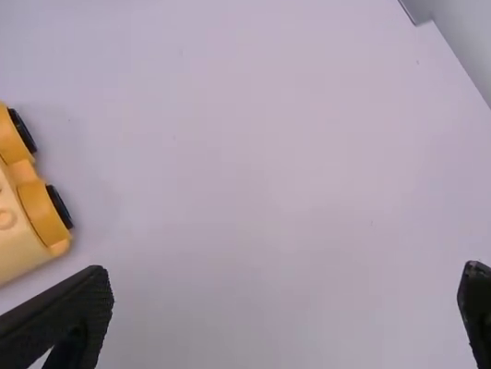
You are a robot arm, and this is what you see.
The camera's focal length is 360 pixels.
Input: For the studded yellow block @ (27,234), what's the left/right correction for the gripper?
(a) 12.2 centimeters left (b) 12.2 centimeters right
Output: a
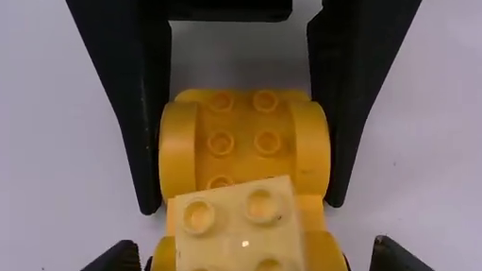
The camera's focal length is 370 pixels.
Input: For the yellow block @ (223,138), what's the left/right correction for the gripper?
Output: 1.1 centimeters left
